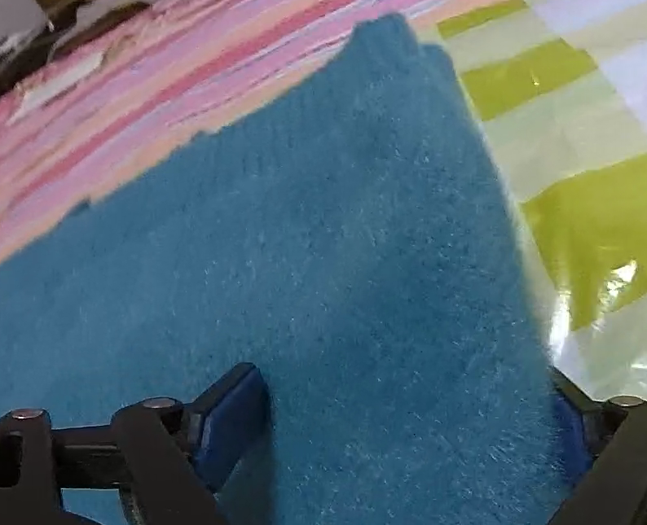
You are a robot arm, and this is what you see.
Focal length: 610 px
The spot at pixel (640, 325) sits 6 inches from the camera.
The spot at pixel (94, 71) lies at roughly 35 inches from the camera.
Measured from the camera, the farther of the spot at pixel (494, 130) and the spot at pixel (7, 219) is the spot at pixel (7, 219).
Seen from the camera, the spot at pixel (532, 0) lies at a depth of 12 inches.
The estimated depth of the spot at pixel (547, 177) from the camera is 8 inches.
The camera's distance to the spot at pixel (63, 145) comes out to 26 inches.
